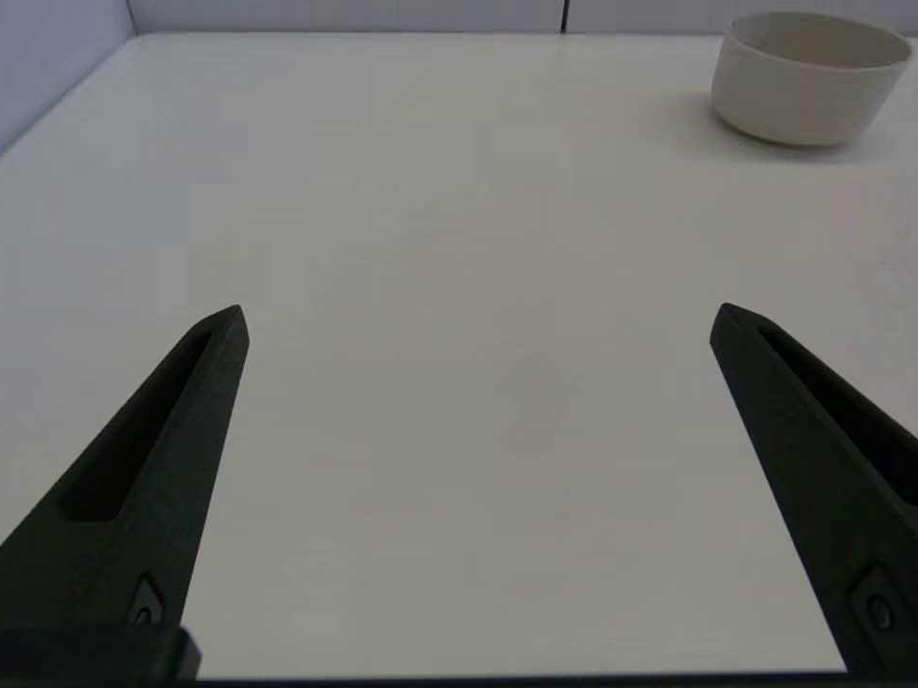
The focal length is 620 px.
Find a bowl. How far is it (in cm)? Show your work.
Location: (810, 76)
Edge pixels: (718, 58), (886, 99)
Size in pixels = √((886 − 718)² + (99 − 58)²) = 173 px
Real size ≈ 10.5 cm
Depth = focal length × real size / size in pixels = 620 × 10.5 / 173 = 37.6 cm
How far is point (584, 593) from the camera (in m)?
0.191
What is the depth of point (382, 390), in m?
0.252
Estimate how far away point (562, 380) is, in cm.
25.6
